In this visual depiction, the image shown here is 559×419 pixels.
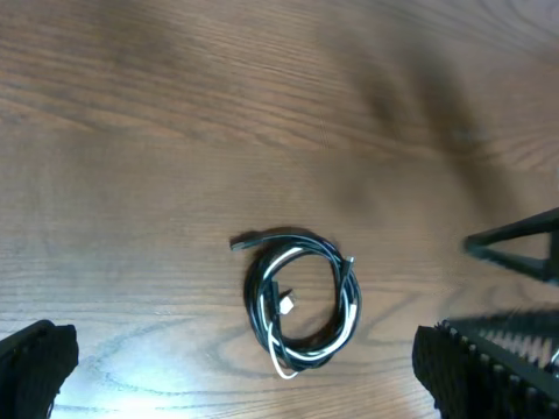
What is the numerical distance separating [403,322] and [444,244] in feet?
0.415

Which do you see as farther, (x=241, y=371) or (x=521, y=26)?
(x=521, y=26)

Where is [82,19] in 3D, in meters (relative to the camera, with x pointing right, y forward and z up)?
(-0.184, 0.336, 0.178)

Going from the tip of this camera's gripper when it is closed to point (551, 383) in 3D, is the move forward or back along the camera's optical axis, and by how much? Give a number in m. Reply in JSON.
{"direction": "back", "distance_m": 0.027}

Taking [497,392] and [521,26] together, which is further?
[521,26]

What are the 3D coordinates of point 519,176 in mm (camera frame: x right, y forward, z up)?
(382, 633, 53)

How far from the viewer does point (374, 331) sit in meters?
0.477

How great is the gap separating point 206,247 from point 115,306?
0.336 feet

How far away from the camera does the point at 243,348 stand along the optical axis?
394mm

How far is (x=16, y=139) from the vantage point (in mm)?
306

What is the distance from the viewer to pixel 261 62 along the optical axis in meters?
0.424

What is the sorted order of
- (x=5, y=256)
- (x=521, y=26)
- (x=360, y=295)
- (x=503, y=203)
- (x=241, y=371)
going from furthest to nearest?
(x=521, y=26) > (x=503, y=203) > (x=360, y=295) > (x=241, y=371) > (x=5, y=256)

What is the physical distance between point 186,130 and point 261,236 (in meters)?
0.136

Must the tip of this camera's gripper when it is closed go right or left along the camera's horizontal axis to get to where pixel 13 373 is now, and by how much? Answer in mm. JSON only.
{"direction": "left", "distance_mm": 41}

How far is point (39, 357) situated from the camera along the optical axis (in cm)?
7.5

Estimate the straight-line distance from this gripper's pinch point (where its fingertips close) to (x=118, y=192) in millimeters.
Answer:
290

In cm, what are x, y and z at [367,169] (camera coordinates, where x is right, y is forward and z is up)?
(10.9, 48.6, 5.0)

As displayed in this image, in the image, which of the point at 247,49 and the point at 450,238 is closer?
the point at 247,49

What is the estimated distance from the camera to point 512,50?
647 mm

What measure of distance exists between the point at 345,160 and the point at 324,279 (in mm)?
147

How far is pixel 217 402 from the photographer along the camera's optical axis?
14.86 inches

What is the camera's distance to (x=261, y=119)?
419mm

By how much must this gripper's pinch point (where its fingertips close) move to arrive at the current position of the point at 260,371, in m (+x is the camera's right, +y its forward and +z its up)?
(-0.012, 0.307, -0.139)

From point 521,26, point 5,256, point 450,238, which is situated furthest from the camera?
point 521,26

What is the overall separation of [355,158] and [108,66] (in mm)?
296

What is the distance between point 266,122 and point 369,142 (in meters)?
0.146

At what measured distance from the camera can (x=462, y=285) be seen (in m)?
0.555
